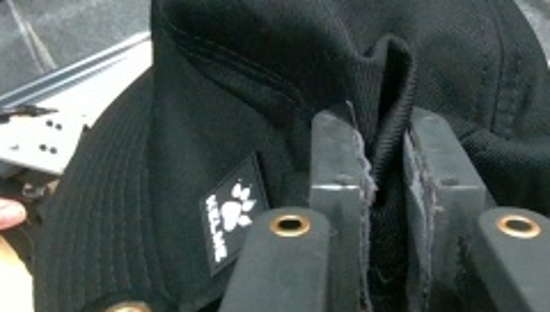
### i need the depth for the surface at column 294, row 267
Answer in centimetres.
Around 6.5 centimetres.

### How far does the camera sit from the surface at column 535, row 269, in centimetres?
Roughly 6.1 centimetres from the viewpoint.

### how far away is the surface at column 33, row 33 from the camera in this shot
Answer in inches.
Depth: 60.0 inches.

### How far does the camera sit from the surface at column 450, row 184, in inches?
It's 3.1 inches away.

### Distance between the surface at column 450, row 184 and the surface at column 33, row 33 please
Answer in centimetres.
Looks like 166.0 centimetres.

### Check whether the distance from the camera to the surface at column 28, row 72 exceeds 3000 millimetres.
no

